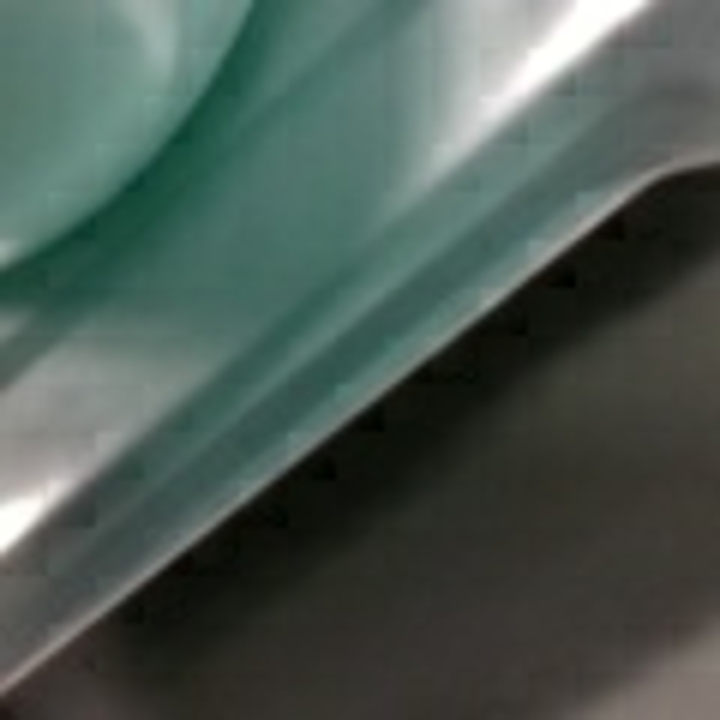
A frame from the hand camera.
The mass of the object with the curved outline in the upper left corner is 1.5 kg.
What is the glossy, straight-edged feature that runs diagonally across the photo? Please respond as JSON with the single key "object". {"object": "shiny rim or edge of a smooth, reflective item"}
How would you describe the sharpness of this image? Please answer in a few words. Blurry and low in resolution.
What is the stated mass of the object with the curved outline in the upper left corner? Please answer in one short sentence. Its stated mass is 1.5 kg.
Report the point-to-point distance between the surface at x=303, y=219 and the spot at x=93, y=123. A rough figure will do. Roughly 32 mm in a straight line.
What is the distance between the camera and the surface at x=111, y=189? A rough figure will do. It's about 111 mm away.
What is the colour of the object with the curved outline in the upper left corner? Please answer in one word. Green
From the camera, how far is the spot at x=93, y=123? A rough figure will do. Approximately 114 mm.
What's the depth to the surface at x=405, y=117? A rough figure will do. Approximately 101 mm.
